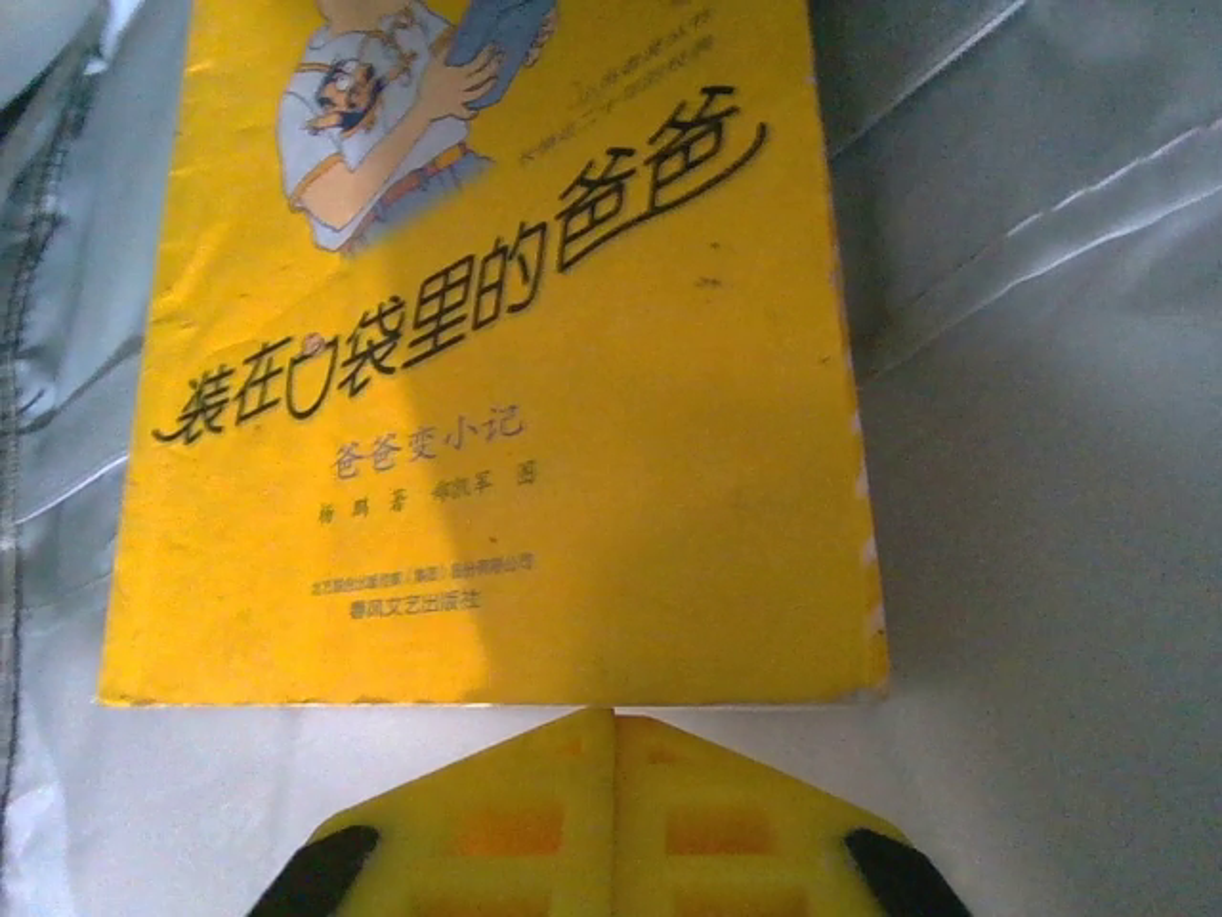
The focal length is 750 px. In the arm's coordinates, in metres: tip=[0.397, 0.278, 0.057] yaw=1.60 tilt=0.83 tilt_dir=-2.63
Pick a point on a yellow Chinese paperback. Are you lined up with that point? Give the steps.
Yellow Chinese paperback: pixel (499, 430)
Where the gripper would land if lowered vertically: (726, 736)
Error right in the picture ≈ -0.023 m
Error up in the picture ≈ 0.048 m
Picture right, in the arm's axes = (cos(yaw), sin(yaw)) = (cos(1.60), sin(1.60)) = (-0.029, 1.000)
Picture up, in the arm's axes = (-sin(yaw), cos(yaw)) = (-1.000, -0.029)
Move = error right × picture right + error up × picture up = -0.023 × (-0.029, 1.000) + 0.048 × (-1.000, -0.029) = (-0.047, -0.024) m
Goal = tip + move = (0.397, 0.278) + (-0.047, -0.024) = (0.350, 0.254) m
Distance to move = √((-0.047)² + (-0.024)²) = 0.053 m
Lined up (within 0.02 m)? 0.053 ≥ 0.02, so no
